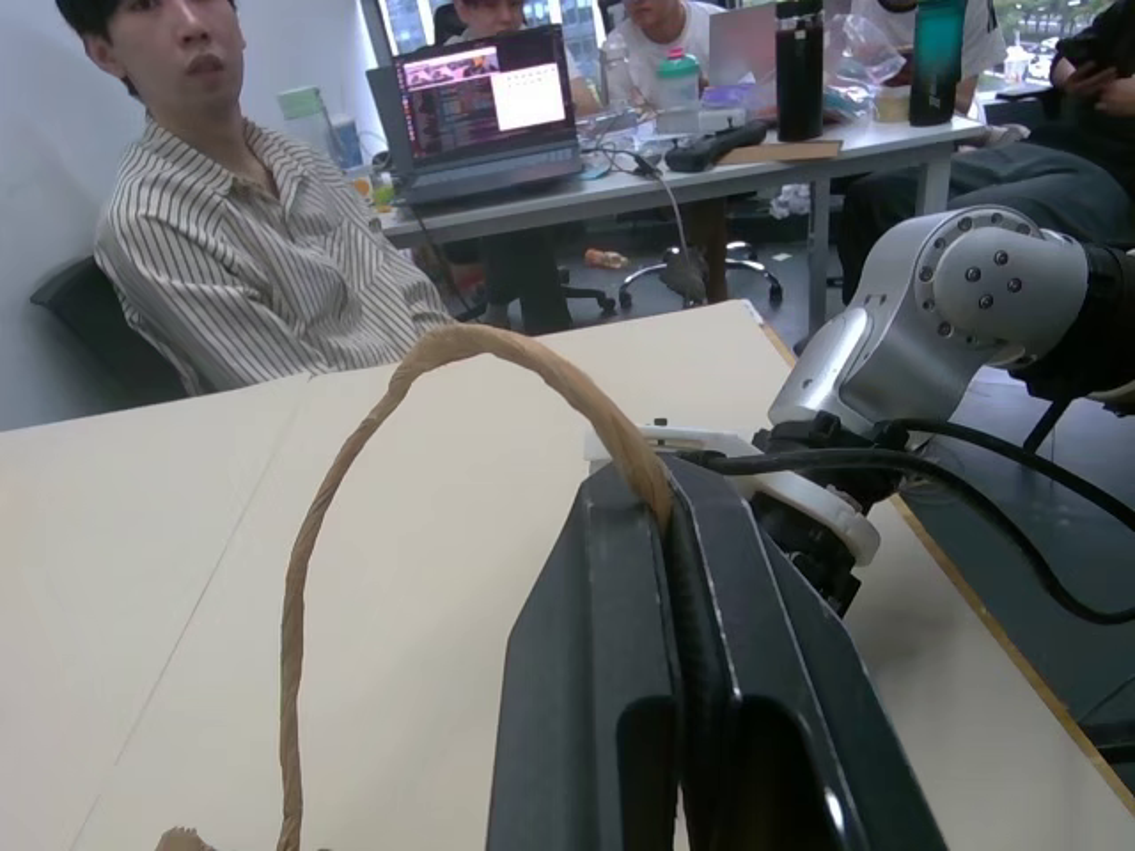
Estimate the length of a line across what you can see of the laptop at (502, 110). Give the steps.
Physical size ≈ 35.7 cm
Endpoints: (387, 134), (570, 97)
Size in the image = √((570 - 387)² + (134 - 97)²) = 187 px
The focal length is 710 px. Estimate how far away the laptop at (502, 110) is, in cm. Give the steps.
Distance from the camera = focal length · physical size / size in the image = 710 · 35.7 / 187 = 135.5 cm
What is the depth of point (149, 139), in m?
0.87
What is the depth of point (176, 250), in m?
0.83
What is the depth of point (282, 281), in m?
0.91
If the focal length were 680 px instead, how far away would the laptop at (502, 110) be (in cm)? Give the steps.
Distance from the camera = focal length · physical size / size in the image = 680 · 35.7 / 187 = 129.8 cm
